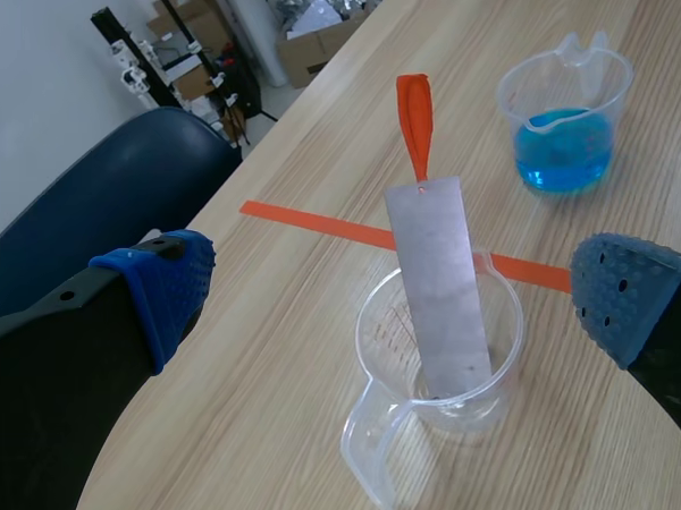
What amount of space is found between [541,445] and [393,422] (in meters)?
0.108

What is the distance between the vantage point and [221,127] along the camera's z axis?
205.3 centimetres

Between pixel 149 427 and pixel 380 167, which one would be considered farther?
pixel 380 167

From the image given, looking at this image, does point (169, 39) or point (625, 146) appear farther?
point (169, 39)

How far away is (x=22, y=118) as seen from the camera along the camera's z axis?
1.192 m

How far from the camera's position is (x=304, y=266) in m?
0.434

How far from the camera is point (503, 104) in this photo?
347 millimetres

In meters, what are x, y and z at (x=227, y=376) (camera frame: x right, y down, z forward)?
(-0.097, 0.105, 0.386)

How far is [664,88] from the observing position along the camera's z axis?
40.3 centimetres

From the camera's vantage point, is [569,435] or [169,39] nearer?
[569,435]

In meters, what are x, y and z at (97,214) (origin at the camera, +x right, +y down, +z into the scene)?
(-0.336, -0.056, 0.621)

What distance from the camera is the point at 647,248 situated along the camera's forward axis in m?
0.086

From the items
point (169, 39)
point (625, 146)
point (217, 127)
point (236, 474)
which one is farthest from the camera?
point (169, 39)

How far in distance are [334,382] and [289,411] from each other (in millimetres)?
41

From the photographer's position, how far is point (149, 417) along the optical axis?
38.9 cm

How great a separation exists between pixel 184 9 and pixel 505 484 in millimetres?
2456

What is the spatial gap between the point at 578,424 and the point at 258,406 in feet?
0.750

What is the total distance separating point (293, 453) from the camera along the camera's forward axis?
319 mm

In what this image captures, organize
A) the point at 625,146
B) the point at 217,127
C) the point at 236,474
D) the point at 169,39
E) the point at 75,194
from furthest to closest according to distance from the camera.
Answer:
the point at 169,39 > the point at 217,127 > the point at 75,194 > the point at 625,146 > the point at 236,474

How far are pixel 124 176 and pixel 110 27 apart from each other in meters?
1.226

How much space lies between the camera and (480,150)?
0.444 meters

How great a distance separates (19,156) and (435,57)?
3.560 feet

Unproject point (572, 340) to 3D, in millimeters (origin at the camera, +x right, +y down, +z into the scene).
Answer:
(156, 58, 294)
